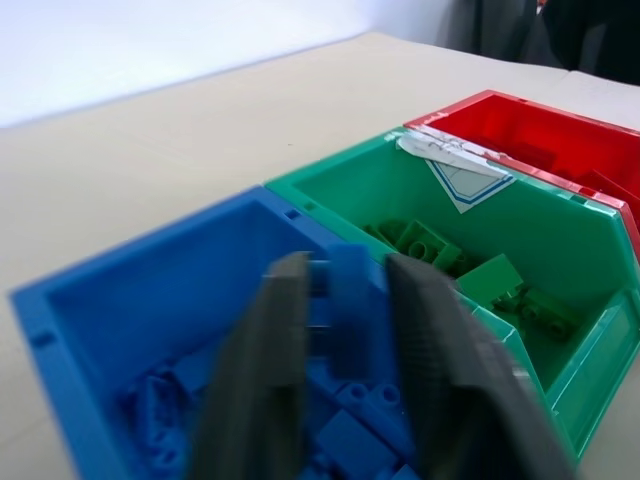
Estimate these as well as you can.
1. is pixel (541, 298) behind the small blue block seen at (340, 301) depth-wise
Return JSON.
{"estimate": true}
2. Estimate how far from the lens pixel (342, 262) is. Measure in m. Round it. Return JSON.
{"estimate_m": 0.10}
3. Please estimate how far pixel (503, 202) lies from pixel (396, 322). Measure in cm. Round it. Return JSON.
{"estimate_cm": 19}
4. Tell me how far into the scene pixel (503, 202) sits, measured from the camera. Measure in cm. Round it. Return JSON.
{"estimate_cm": 24}
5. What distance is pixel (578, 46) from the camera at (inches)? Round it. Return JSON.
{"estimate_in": 36}
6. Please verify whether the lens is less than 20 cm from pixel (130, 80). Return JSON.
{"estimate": false}
